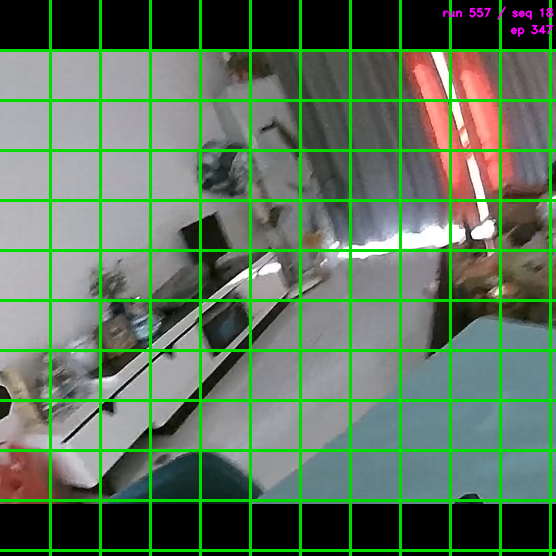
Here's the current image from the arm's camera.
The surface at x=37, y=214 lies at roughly 2.02 m from the camera.
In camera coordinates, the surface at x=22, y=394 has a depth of 1.58 m.
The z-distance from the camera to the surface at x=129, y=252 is 2.54 m.
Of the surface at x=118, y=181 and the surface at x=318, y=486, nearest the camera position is the surface at x=318, y=486.
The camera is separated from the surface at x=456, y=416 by 0.33 m.
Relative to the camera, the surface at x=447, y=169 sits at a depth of 3.58 m.
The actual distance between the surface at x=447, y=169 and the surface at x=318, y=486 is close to 3.76 m.
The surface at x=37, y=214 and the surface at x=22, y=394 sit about 0.95 m from each other.
